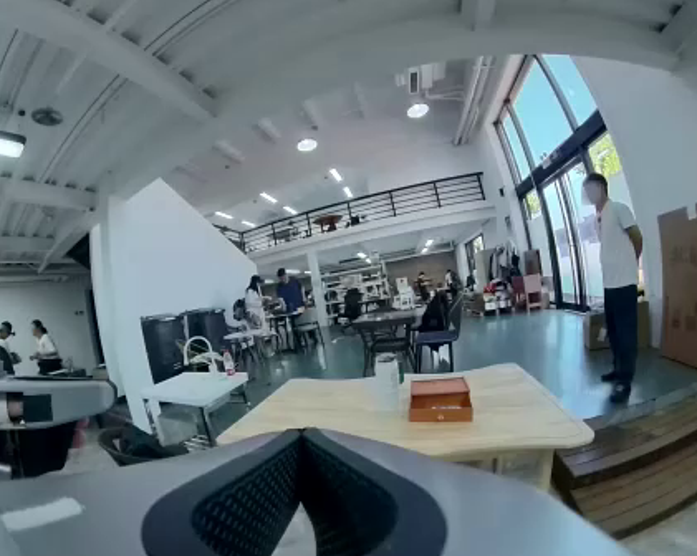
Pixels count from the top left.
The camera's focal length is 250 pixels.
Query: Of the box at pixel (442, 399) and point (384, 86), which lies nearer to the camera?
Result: The nearer one is the box at pixel (442, 399).
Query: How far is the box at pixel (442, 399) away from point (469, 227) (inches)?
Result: My estimate is 270.1 in.
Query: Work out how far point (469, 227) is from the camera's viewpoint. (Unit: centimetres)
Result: I'd say 683.1 cm.
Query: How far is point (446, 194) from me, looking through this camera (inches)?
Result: The camera is 260.4 in from point (446, 194).
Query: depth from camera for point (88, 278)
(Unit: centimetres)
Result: Approximately 369.1 cm.
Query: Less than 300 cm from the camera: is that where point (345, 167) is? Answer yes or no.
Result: no
